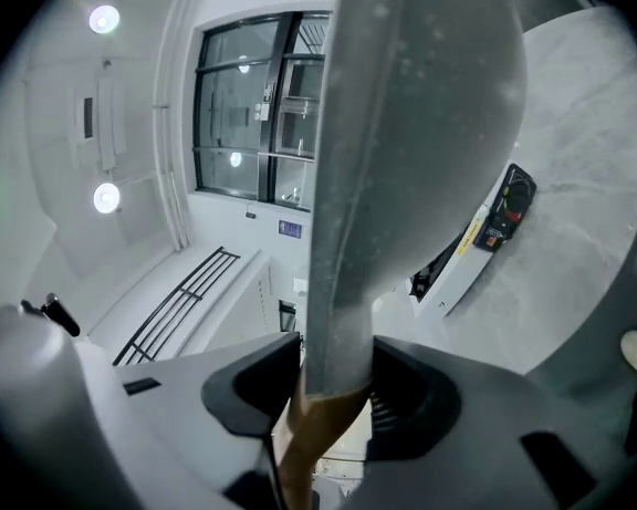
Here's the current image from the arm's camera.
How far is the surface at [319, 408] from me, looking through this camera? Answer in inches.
2.6 in
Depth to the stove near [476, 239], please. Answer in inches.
7.9 in
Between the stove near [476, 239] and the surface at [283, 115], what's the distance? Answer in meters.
3.135 m
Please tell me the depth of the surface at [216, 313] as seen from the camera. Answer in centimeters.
244.7 cm
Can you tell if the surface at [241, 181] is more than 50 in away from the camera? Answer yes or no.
yes
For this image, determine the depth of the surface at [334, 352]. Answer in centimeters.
6.7 cm
